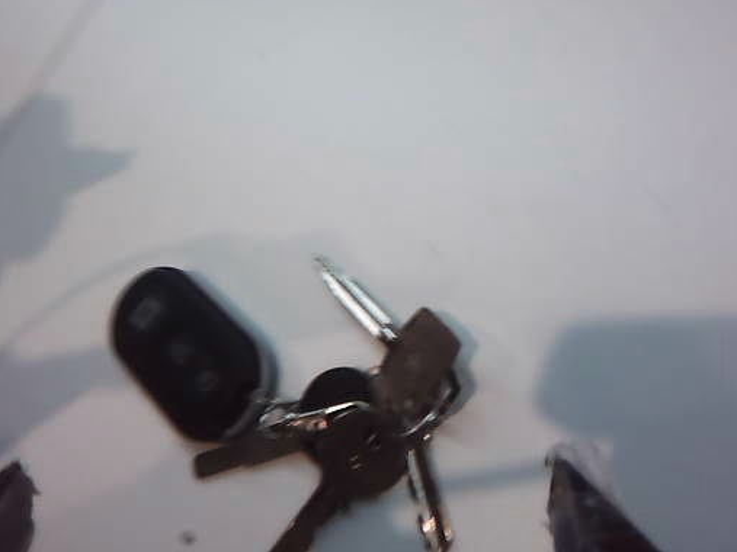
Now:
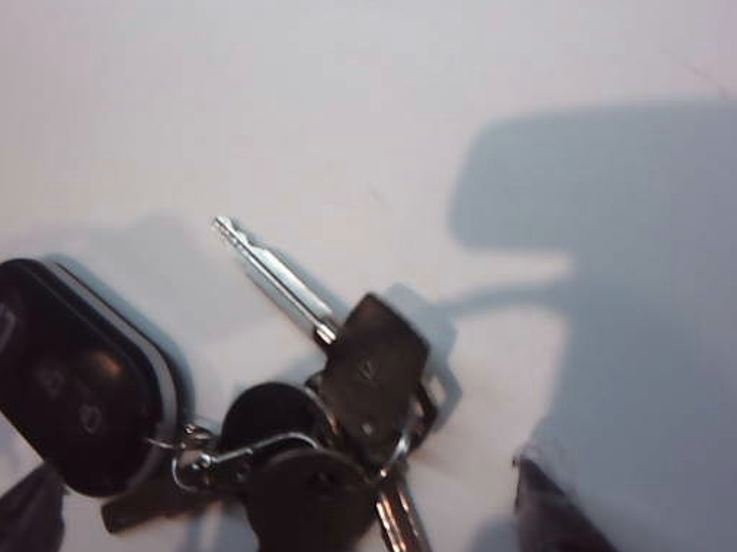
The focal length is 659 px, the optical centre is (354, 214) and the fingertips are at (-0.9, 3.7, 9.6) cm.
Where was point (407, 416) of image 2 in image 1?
[438, 395]
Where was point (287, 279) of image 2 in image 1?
[361, 298]
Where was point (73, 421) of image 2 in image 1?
[191, 383]
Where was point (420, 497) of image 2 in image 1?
[440, 459]
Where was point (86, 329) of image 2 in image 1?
[214, 318]
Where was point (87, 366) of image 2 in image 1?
[211, 344]
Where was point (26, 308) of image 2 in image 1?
[168, 301]
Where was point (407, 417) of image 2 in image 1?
[438, 396]
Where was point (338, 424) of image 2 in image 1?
[388, 400]
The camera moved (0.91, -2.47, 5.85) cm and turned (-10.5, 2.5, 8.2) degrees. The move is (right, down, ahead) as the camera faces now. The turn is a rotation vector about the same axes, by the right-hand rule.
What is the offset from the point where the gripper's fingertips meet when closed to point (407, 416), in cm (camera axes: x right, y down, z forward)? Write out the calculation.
In image 1: (438, 395)
Lens distortion: small
Without the rotation = (438, 395) rotated by (10.5, -2.5, -8.2) degrees = (422, 259)
Shift in y = 259 - 416 = -157 px
Pixels from centre = 259 - 214 = 45 px
Depth = (focal length · move down - pixels from centre · move ahead) / shift = (659 · (-2.47) - 45 · 5.85) / (-157) = (-1627.73 - 263.25) / (-157) = -1890.98 / (-157) = 12.0 cm
Right of the camera = (x - centre x) · depth / focal length = (407 - 354) · 12.0 / 659 = 1.0 cm
Down from the camera = (y - centre y) · depth / focal length = (416 - 214) · 12.0 / 659 = 3.7 cm
From the fingertips = (right, down, depth) - fingertips = (1.0, 3.7, 12.0) - (-0.9, 3.7, 9.6) = (1.9, 0.0, 2.4) cm
Between the fingers? no
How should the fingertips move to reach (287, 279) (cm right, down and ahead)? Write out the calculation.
In image 1: (361, 298)
Lens distortion: small
Without the rotation = (361, 298) rotated by (10.5, -2.5, -8.2) degrees = (336, 177)
Shift in y = 177 - 279 = -102 px
Pixels from centre = 177 - 214 = -37 px
Depth = (focal length · move down - pixels from centre · move ahead) / shift = (659 · (-2.47) - (-37) · 5.85) / (-102) = (-1627.73 - (-216.45)) / (-102) = -1411.28 / (-102) = 13.8 cm
Right of the camera = (x - centre x) · depth / focal length = (287 - 354) · 13.8 / 659 = -1.4 cm
Down from the camera = (y - centre y) · depth / focal length = (279 - 214) · 13.8 / 659 = 1.4 cm
From the fingertips = (right, down, depth) - fingertips = (-1.4, 1.4, 13.8) - (-0.9, 3.7, 9.6) = (-0.5, -2.3, 4.2) cm
Between the fingers? no
